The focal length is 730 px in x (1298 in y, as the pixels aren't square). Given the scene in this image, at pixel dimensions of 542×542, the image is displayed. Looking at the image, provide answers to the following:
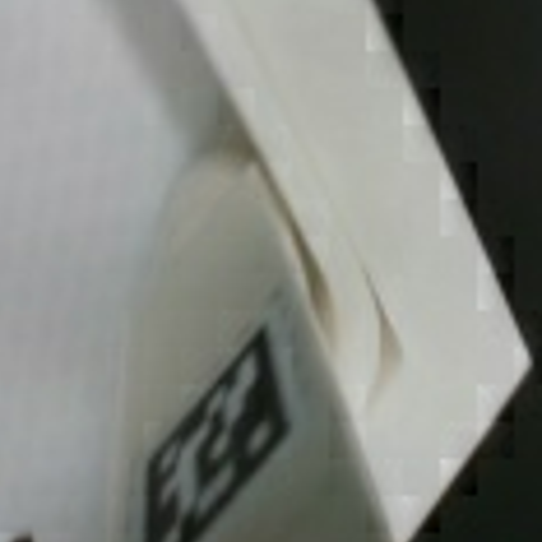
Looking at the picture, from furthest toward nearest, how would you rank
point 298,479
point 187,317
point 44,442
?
1. point 44,442
2. point 187,317
3. point 298,479

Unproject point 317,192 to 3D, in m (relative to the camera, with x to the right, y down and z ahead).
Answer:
(0.009, -0.009, 0.146)

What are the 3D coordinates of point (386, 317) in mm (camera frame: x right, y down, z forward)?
(25, 6, 154)

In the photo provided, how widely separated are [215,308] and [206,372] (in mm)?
11

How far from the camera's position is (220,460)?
0.095 m

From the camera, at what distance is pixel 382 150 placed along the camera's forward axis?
0.147 m

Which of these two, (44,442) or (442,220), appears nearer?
(442,220)

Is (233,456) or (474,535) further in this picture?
(474,535)

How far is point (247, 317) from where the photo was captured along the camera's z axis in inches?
4.43

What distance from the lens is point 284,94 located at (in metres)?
0.142

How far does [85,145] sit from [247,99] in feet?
0.145

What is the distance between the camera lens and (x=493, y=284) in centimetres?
15.5

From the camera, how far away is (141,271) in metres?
0.172

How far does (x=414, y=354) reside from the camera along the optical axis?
0.511 feet

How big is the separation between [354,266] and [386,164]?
0.013 m

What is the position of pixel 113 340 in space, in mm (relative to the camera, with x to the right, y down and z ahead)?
(-37, 9, 174)

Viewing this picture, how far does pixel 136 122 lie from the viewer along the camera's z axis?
6.51 inches

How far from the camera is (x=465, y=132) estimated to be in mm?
175

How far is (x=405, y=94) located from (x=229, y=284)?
46 mm

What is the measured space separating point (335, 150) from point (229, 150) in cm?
3.0

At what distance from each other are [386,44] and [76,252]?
7.6cm

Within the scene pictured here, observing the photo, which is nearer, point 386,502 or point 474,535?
point 386,502

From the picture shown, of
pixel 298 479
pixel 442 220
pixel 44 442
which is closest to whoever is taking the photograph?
pixel 298 479
